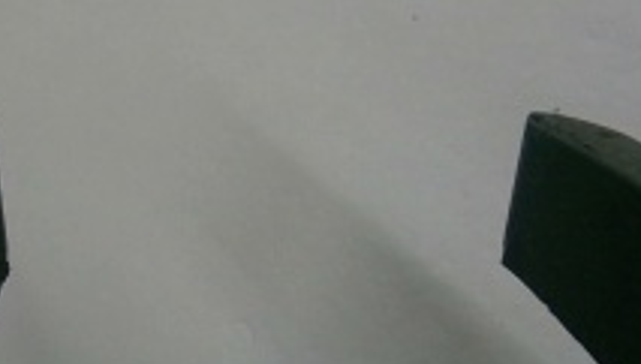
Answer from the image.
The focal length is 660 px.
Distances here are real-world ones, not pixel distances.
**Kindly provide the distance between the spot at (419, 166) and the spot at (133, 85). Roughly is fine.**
Measured in 3D, the distance from the spot at (419, 166) to the spot at (133, 85) is 3 inches.

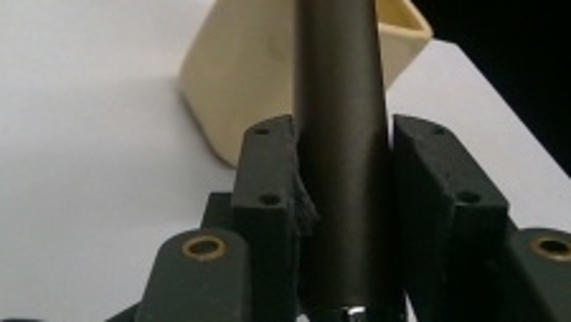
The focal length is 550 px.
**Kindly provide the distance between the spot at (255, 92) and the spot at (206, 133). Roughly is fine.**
Measured in 3D, the distance from the spot at (255, 92) to the spot at (206, 133) is 2 inches.

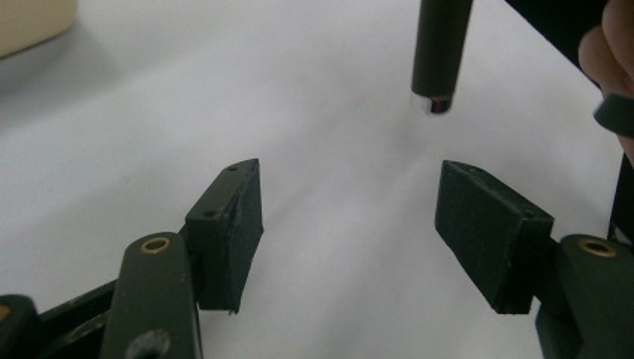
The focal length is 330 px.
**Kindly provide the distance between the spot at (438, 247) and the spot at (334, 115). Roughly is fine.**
Measured in 3D, the distance from the spot at (438, 247) to the spot at (334, 115) is 4 inches.

